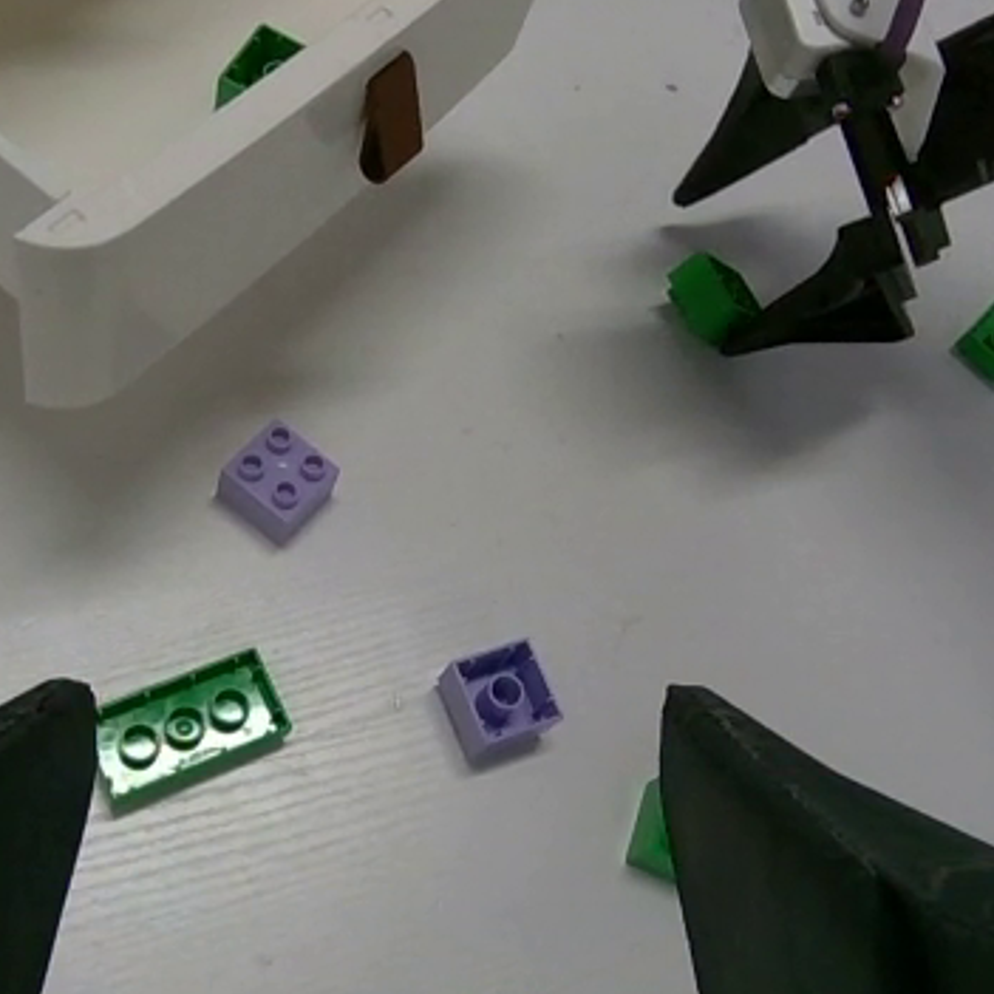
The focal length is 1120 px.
Operator: If pixels are streamed from the bottom row upward, does the purple lego at (278,480) arrive after the green studded plastic brick at (210,720)?
A: no
B: yes
Robot: B: yes
Operator: Hit the purple lego at (278,480) sideways toward the nearest side edge of the frame. Which way is that, right or left?
A: left
B: right
Robot: A: left
Operator: If a gradient fades the image to black at its top edge, which of the purple lego at (278,480) or the green studded plastic brick at (210,720) would be dimmed more?
A: the purple lego
B: the green studded plastic brick
Robot: A: the purple lego
